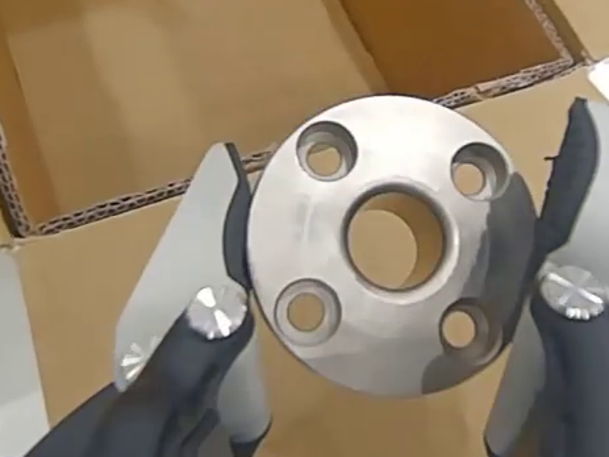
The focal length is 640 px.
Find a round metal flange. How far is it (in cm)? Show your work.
Position in the image: (409, 333)
Endpoints: (352, 387), (423, 101)
Span in pixels = √((423 - 352)² + (387 - 101)²) = 295 px
True span ≈ 5.5 cm
Depth = focal length × true span / span in pixels = 640 × 5.5 / 295 = 11.9 cm
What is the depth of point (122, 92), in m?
0.390
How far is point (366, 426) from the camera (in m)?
0.181
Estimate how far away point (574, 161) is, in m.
0.102
